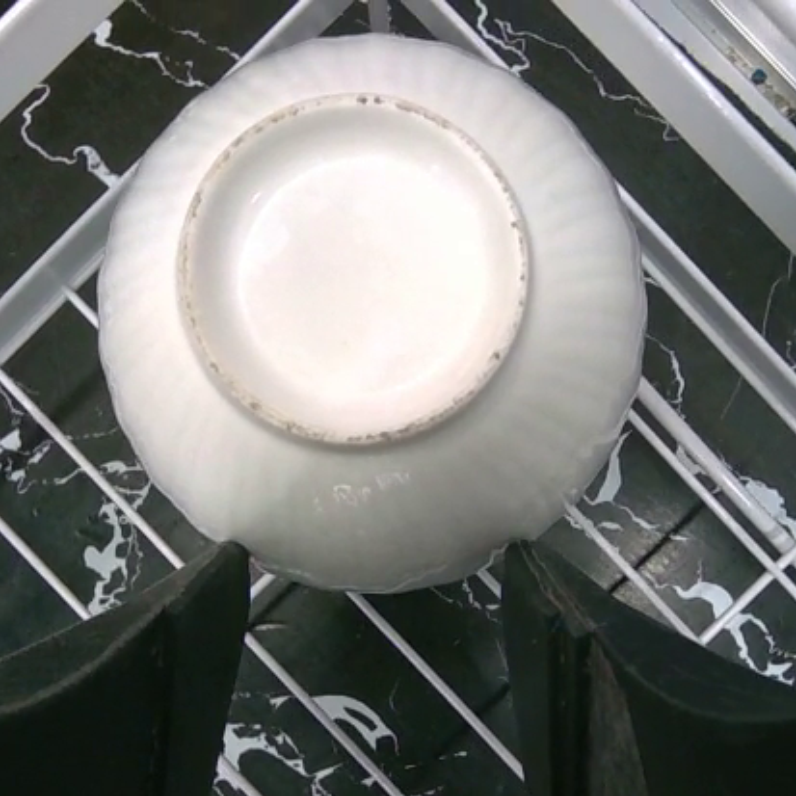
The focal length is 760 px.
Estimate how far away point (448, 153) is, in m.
0.11
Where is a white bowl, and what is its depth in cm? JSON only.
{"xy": [371, 280], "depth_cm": 11.5}
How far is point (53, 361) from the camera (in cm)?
22.9
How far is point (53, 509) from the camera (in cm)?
22.9
